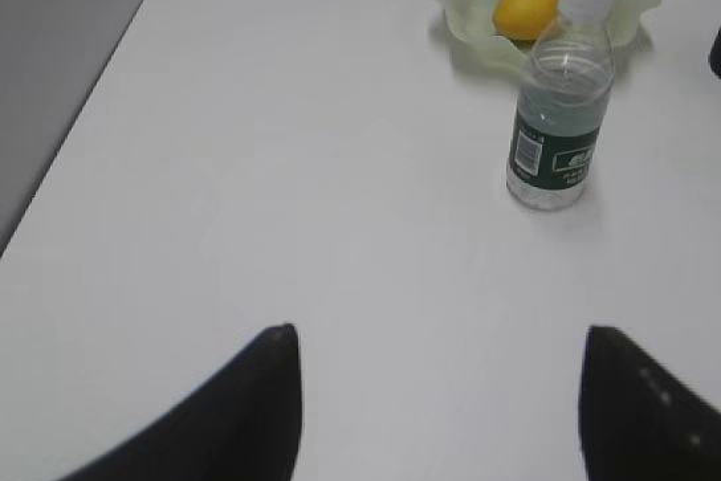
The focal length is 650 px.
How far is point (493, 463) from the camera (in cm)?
36.0
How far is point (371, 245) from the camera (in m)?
0.459
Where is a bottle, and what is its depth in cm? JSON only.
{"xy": [566, 85], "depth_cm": 40.2}
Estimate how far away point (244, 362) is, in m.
0.101
